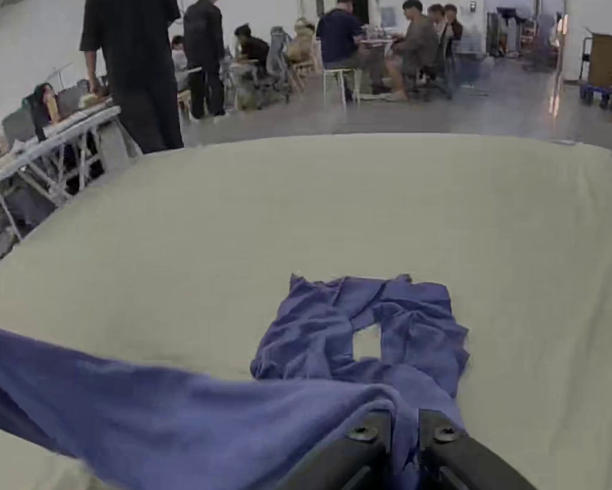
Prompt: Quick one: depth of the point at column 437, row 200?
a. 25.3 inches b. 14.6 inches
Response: a

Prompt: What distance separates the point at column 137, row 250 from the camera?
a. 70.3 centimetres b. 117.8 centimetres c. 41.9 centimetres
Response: a

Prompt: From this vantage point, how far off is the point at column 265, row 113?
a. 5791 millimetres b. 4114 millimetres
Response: b

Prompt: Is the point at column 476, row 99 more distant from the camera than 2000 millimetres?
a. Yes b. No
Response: a

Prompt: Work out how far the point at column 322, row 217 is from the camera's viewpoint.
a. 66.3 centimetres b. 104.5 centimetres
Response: a

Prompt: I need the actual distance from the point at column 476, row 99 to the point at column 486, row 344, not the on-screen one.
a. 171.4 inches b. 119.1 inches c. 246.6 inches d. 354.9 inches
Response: a

